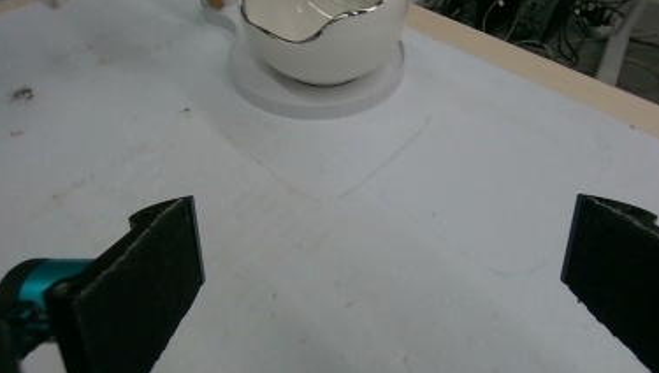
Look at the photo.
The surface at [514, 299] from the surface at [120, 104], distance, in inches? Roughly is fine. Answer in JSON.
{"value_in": 14}
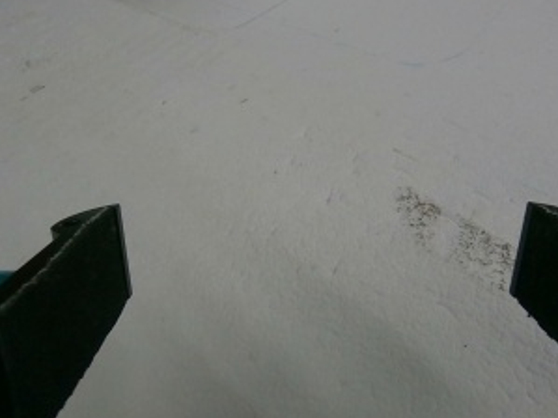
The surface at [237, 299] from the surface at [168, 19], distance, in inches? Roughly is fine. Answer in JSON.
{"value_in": 9}
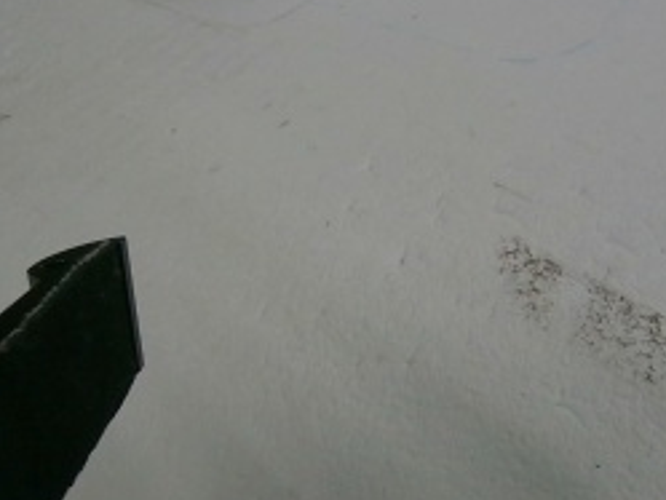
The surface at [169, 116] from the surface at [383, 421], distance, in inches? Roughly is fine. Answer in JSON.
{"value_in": 6}
